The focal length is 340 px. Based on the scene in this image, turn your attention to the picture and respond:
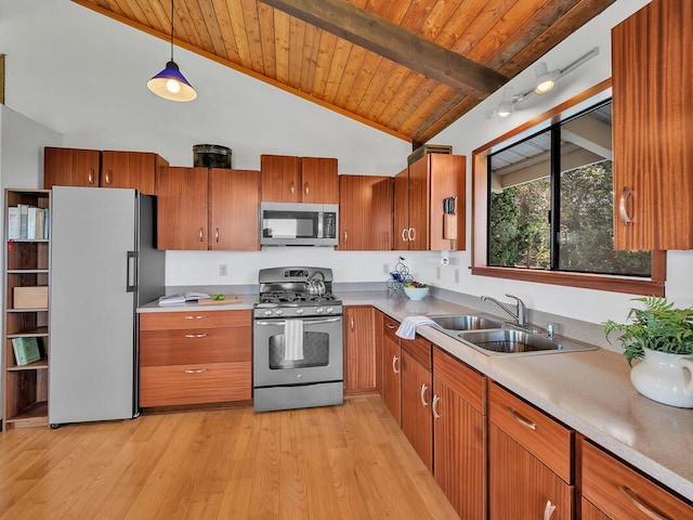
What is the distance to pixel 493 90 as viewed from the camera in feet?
7.70

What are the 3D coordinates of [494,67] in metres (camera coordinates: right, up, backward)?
(1.00, 1.30, -2.27)

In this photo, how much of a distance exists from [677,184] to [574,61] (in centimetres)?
111

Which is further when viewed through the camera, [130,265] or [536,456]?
[130,265]

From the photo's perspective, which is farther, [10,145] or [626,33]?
[10,145]

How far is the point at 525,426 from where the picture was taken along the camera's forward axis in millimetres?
1150

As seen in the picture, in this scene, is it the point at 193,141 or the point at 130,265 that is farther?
the point at 193,141

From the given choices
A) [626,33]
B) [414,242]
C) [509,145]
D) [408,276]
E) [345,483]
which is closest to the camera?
[626,33]

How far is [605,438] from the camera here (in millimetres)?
843

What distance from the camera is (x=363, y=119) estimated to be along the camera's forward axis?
11.9 feet

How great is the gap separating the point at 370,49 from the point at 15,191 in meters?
2.89

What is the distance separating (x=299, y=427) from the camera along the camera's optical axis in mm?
2598

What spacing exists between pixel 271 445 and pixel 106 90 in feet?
11.6

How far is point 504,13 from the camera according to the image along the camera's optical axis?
5.90ft

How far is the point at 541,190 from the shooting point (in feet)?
7.10

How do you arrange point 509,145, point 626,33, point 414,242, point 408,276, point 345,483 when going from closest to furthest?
point 626,33 → point 345,483 → point 509,145 → point 414,242 → point 408,276

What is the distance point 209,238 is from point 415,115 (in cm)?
227

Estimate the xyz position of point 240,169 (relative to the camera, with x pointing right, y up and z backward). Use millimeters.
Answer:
(-1064, 911, -3385)

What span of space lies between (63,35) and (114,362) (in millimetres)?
3102

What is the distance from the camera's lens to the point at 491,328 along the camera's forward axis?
7.03 feet

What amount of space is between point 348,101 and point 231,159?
4.31 feet

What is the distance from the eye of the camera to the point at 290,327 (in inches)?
111

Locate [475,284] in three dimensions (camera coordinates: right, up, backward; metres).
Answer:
(1.02, -0.19, -2.66)
